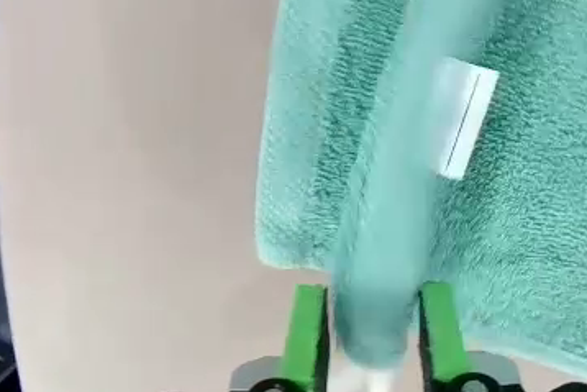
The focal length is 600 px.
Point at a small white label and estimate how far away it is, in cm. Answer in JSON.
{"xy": [463, 118], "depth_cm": 15.3}
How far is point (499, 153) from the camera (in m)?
0.160
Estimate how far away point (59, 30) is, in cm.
16.8
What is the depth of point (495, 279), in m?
0.170
